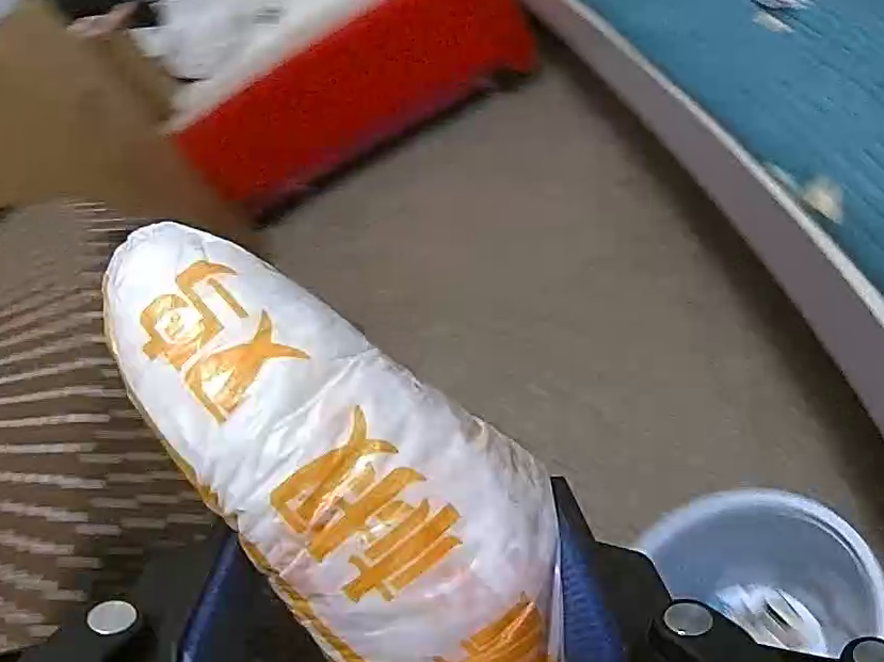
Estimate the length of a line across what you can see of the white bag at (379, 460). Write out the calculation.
True size ≈ 3.9 cm
Opposite edges: (246, 550), (457, 409)
Size in pixels = √((457 − 246)² + (550 − 409)²) = 254 px
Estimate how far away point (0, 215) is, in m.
1.02
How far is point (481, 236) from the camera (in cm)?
122.2
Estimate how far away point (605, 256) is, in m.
1.05
